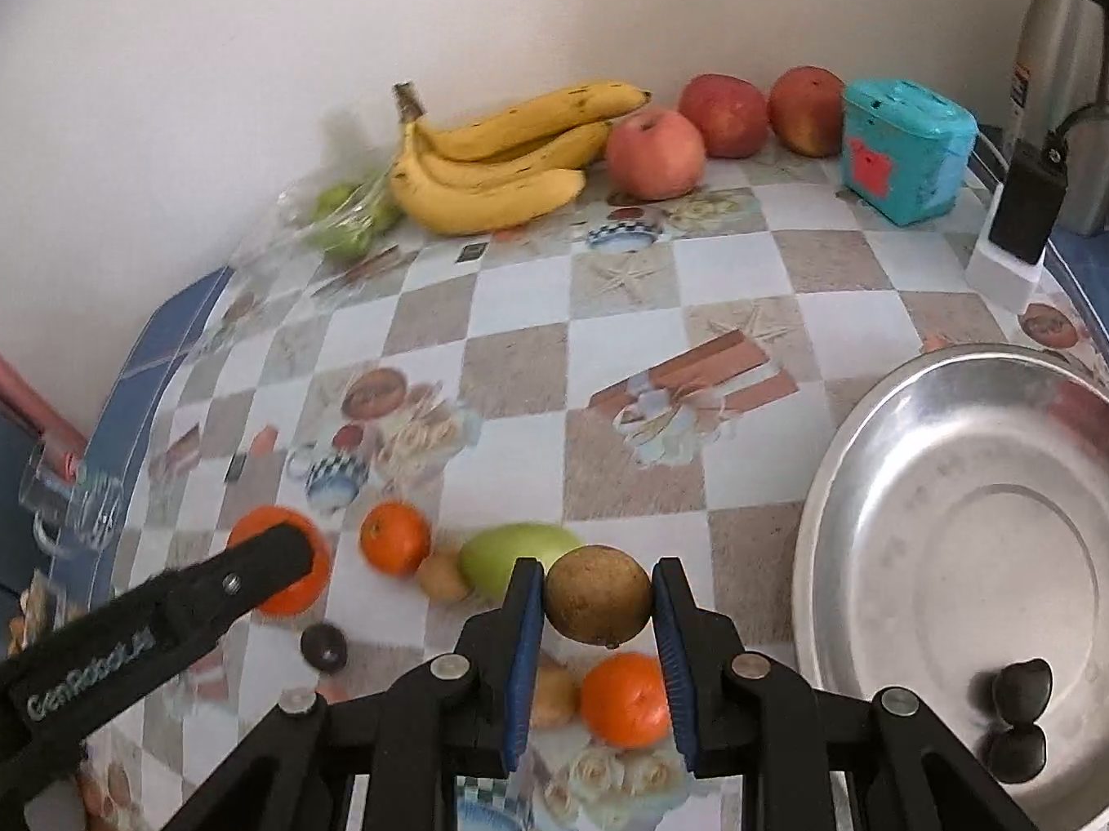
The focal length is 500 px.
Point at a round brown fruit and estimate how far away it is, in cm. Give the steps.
Position in the image: (596, 588)
Endpoints: (589, 643), (607, 546)
Apparent size = √((607 − 589)² + (643 − 546)²) = 99 px
True size ≈ 2.3 cm
Distance = focal length × true size / apparent size = 500 × 2.3 / 99 = 11.6 cm
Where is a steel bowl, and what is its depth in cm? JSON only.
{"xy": [991, 515], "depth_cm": 17.9}
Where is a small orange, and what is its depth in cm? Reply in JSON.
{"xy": [392, 533], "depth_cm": 21.7}
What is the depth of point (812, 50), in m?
0.316
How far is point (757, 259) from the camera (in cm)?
28.3
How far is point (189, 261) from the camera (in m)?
0.504
